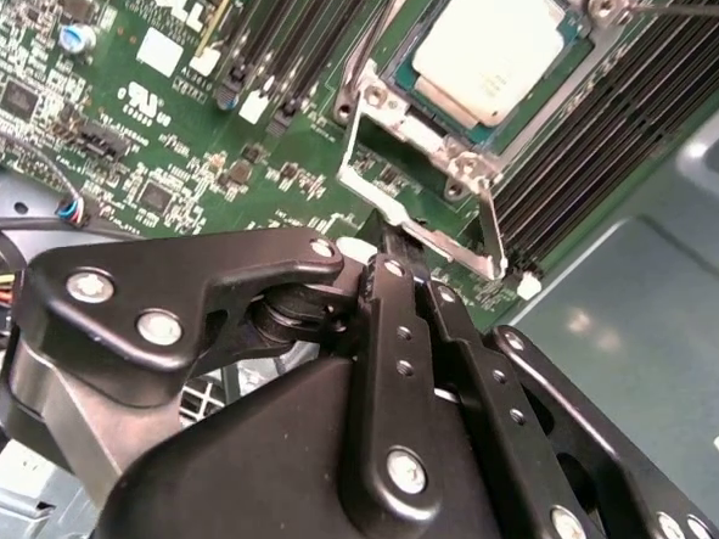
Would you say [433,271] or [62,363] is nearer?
[62,363]

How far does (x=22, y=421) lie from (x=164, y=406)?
0.087ft

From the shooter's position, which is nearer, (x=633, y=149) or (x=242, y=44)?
(x=242, y=44)

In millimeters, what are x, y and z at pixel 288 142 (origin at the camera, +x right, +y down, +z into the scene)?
(-28, -50, 189)

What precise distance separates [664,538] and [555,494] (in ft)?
0.078

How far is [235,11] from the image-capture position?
0.150 meters

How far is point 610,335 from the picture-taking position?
0.182 meters

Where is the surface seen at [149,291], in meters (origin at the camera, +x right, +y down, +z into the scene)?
(-0.033, 0.003, 0.075)

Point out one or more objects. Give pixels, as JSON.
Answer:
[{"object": "open cpu cover", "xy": [489, 223]}]

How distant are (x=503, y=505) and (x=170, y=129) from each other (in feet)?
0.566

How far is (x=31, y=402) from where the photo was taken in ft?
0.240

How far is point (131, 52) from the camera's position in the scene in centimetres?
17.0

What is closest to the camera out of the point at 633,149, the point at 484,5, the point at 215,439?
the point at 215,439

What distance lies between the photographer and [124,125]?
0.183 metres

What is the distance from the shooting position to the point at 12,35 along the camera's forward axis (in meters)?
0.166

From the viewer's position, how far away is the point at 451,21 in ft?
0.531

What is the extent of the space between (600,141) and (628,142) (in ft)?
0.038

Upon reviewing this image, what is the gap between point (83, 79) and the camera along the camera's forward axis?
0.174 meters
